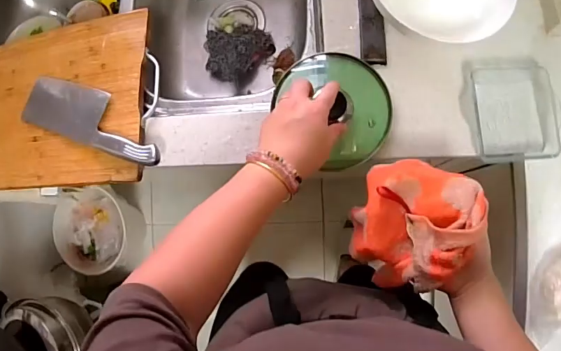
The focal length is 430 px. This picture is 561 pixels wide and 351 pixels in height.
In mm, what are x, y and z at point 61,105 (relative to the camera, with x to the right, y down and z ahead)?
(-351, -110, 620)

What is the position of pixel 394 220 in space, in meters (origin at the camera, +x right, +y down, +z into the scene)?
(0.130, 0.052, 0.478)

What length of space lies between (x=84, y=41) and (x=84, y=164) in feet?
0.705

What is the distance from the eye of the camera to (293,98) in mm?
493

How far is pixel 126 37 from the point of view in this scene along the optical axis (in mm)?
637

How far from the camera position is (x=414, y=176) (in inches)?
18.61

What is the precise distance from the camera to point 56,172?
60.3 centimetres

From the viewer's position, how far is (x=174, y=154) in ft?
2.000

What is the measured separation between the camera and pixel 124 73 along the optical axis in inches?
24.55

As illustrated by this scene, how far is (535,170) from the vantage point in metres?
0.540

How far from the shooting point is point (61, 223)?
1.215 m

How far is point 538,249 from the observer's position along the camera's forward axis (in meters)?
0.534

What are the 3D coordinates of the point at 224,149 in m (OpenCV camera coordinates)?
(-0.078, -0.037, 0.599)
